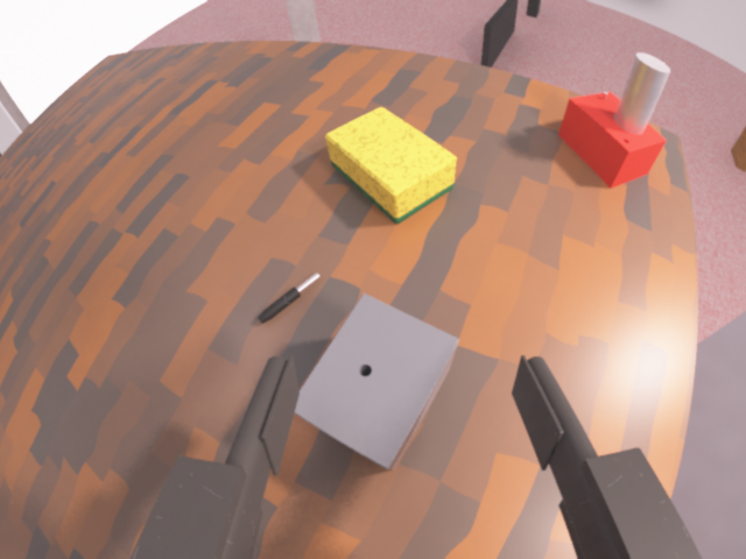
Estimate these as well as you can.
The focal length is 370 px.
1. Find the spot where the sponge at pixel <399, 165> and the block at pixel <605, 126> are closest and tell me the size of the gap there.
13.0 centimeters
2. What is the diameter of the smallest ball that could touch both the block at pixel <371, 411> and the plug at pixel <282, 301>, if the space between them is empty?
5.1 centimeters
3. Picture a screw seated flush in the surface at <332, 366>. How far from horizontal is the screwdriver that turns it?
90°
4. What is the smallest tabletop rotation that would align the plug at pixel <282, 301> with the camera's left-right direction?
41°
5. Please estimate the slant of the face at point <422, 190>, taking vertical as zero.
0°
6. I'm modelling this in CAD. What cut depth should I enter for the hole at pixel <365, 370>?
1.0 centimeters
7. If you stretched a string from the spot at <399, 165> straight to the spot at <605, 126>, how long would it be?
17.8 centimeters
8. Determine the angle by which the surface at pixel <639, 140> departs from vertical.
88°
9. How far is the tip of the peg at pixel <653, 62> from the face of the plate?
6.4 centimeters
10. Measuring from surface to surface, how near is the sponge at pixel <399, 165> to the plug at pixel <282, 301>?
6.5 centimeters
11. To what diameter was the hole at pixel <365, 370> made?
0.6 centimeters
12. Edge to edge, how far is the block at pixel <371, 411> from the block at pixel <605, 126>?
21.1 centimeters
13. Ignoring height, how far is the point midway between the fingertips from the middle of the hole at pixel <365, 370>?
2.1 centimeters
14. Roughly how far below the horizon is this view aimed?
60°
